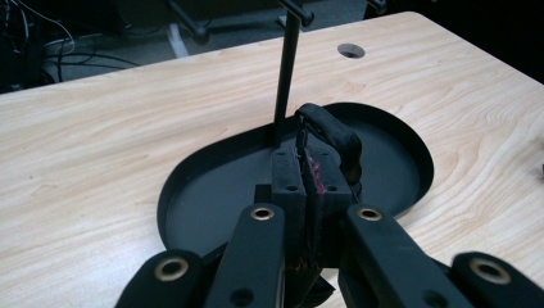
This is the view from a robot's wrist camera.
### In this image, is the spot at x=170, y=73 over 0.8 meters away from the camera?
no

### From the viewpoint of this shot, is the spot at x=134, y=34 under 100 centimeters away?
no

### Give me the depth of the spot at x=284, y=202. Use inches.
Roughly 3.1 inches from the viewpoint.

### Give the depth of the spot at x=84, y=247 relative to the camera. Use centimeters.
Roughly 24.6 centimeters from the viewpoint.

